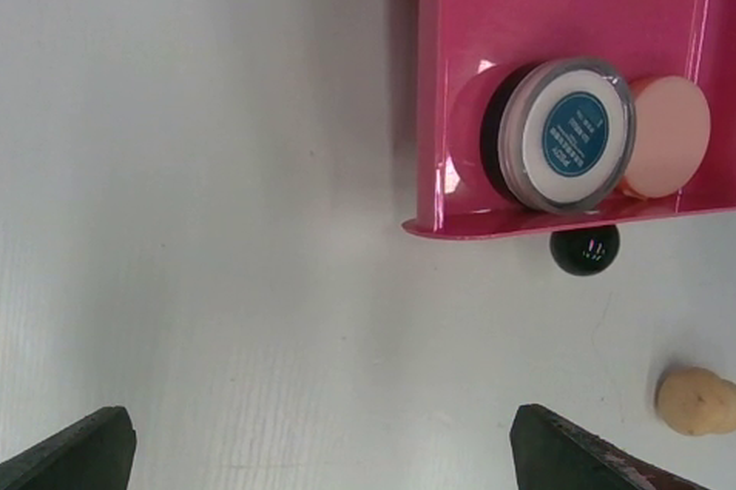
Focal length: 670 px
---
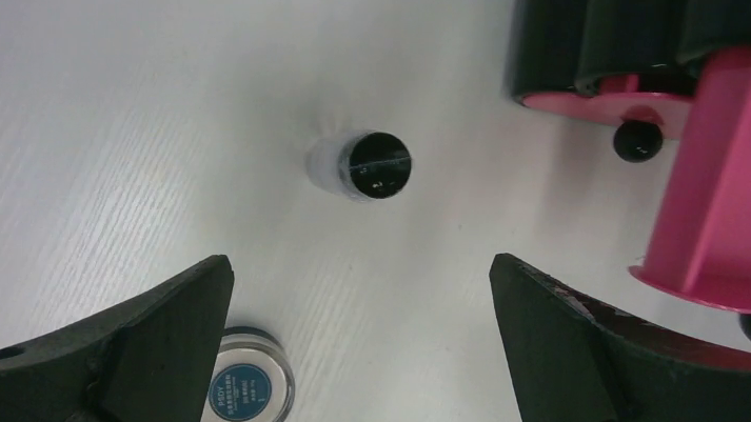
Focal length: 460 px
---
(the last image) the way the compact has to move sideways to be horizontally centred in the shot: right.
